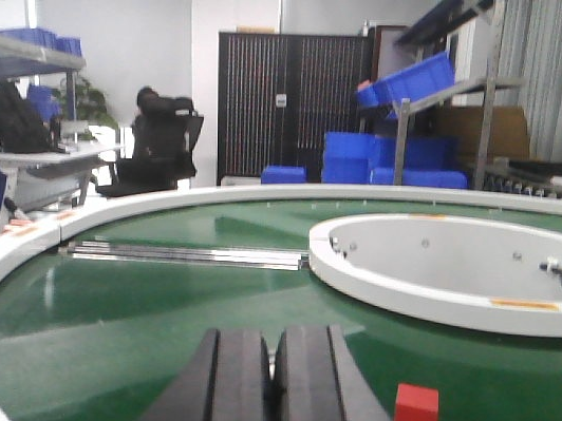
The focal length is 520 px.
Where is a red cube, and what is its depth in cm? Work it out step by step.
Position in the image: (417, 414)
Endpoints: (394, 413), (437, 418)
Apparent size = √((437 - 394)² + (418 - 413)²) = 43 px
Physical size ≈ 3.4 cm
Depth = focal length × physical size / apparent size = 520 × 3.4 / 43 = 41.1 cm
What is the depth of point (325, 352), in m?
0.107
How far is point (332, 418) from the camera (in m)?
0.088
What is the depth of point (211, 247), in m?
1.050
